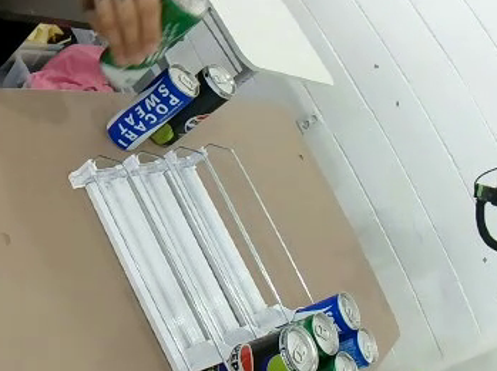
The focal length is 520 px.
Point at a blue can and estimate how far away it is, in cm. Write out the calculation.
Position in the image: (167, 95)
Edges: (141, 96), (166, 123)
Size in the image = sqrt((166 - 141)^2 + (123 - 96)^2) = 37 px
Actual size: about 4.6 cm
Depth = focal length * actual size / size in the image = 520 * 4.6 / 37 = 64.6 cm
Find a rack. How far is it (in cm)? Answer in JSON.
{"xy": [205, 307], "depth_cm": 64.4}
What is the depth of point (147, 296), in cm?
58.4
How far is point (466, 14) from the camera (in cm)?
162.7
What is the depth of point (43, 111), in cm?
61.1
